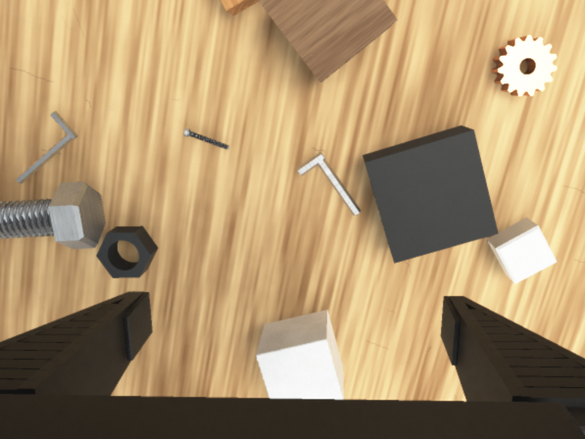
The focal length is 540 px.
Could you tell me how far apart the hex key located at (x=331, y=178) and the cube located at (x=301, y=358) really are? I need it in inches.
About 3.8 inches.
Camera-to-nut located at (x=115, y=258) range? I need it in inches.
I'd say 12.2 inches.
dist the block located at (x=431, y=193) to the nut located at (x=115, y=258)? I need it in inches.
It comes to 6.9 inches.
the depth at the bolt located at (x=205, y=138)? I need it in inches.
I'd estimate 11.5 inches.
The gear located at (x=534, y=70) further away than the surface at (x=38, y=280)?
No
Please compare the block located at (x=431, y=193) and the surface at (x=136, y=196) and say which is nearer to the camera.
The nearer one is the block located at (x=431, y=193).
